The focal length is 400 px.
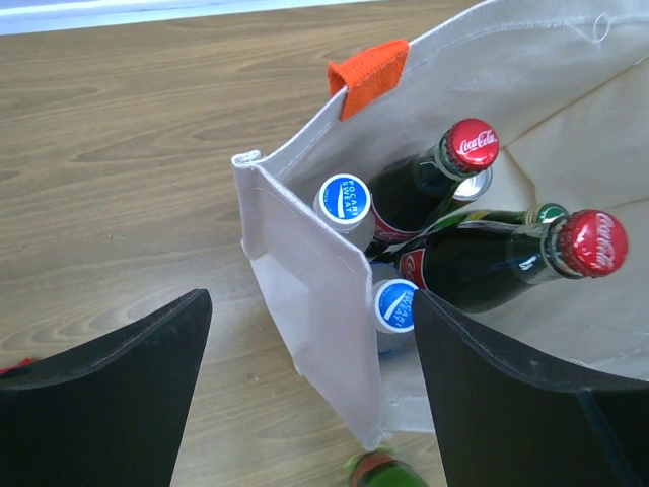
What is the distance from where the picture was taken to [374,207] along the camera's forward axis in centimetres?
28.9

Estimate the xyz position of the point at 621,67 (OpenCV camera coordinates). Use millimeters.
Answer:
(220, -135, 294)

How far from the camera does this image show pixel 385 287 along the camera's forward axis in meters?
0.220

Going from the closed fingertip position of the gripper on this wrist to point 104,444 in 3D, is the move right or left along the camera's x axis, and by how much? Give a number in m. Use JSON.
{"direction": "left", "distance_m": 0.038}

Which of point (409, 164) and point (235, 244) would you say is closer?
point (409, 164)

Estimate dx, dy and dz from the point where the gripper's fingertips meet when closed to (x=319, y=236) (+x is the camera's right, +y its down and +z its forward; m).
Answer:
(0.003, -0.024, 0.038)

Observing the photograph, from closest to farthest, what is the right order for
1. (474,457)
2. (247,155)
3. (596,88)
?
1. (474,457)
2. (247,155)
3. (596,88)

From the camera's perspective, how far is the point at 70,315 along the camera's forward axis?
0.380 meters

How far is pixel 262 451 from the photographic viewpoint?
389mm

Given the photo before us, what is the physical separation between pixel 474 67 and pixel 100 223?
364 millimetres

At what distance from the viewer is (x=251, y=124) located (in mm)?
435

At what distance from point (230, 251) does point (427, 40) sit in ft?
0.936

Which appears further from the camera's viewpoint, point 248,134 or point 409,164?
point 248,134

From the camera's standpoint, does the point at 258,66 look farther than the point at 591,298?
Yes

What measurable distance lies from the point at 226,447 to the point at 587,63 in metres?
0.445

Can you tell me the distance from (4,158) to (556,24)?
0.486 meters

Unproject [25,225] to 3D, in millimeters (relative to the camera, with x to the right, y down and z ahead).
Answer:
(-296, -22, 385)

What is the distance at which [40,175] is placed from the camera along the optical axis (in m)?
0.394

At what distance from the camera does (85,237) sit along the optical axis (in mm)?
392

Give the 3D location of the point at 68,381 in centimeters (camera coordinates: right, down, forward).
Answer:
(-4.4, 2.3, 6.8)

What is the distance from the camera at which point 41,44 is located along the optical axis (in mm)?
413

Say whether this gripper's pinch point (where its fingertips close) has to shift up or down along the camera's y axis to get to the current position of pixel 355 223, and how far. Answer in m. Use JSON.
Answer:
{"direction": "up", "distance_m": 0.032}

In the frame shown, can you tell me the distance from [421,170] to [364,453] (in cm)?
30.5

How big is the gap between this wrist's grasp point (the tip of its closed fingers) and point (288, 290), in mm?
241

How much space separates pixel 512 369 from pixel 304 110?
0.418m

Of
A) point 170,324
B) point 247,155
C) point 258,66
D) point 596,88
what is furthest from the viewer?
point 258,66

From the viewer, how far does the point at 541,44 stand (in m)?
0.248
